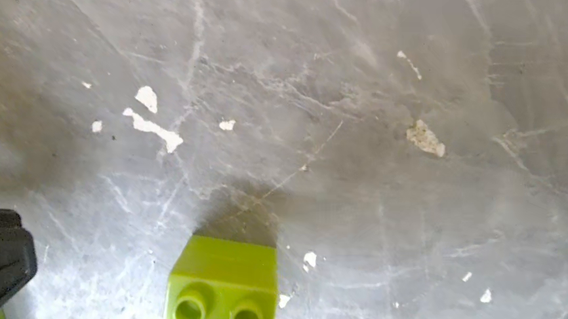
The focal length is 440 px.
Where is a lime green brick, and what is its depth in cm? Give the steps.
Location: (221, 283)
Edges: (168, 287), (277, 298)
Size in the image = sqrt((277 - 168)^2 + (298 - 287)^2) = 110 px
Real size ≈ 3.2 cm
Depth = focal length * real size / size in the image = 440 * 3.2 / 110 = 12.8 cm
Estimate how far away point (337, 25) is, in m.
0.165
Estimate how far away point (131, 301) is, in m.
0.168
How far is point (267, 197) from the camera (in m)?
0.166
